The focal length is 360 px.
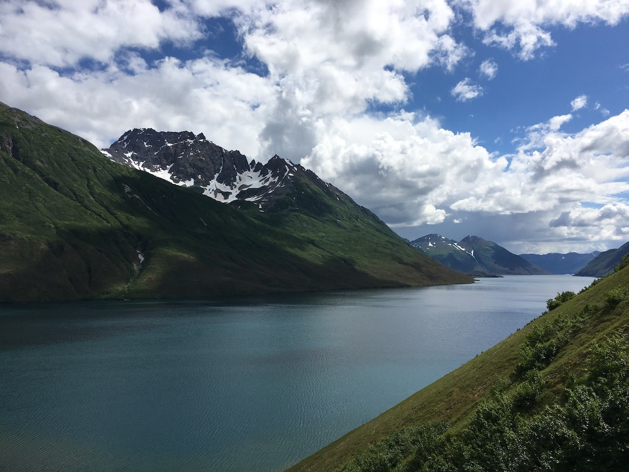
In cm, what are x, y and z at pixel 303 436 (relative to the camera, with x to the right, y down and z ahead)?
(-144, 2558, 4622)

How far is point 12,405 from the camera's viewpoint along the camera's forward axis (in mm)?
55219

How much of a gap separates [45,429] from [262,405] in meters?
28.5

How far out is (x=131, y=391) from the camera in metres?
62.8

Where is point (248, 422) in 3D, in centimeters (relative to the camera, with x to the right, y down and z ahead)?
(-910, 2565, 4972)

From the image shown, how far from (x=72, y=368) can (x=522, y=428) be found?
85.9 metres

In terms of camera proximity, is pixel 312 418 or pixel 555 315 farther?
pixel 312 418

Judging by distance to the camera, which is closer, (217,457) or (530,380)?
(530,380)

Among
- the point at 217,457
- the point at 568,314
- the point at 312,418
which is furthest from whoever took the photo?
the point at 312,418

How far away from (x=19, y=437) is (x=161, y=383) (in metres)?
23.9

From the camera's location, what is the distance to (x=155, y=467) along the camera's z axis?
39406mm

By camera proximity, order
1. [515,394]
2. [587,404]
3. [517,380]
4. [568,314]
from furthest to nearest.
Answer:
[568,314] > [517,380] > [515,394] > [587,404]

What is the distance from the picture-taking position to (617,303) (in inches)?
939

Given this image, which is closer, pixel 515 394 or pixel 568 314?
pixel 515 394

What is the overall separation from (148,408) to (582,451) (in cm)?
5729

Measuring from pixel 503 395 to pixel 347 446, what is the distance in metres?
19.1

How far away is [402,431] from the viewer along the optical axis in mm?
29000

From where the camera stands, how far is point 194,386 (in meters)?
64.9

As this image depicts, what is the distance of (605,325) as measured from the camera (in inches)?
880

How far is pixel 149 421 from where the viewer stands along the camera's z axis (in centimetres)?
5053

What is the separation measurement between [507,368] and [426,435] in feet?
31.5

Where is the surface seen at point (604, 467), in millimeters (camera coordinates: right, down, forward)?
(10781, 8615, 13484)

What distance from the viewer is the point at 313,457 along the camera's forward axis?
38.2 meters
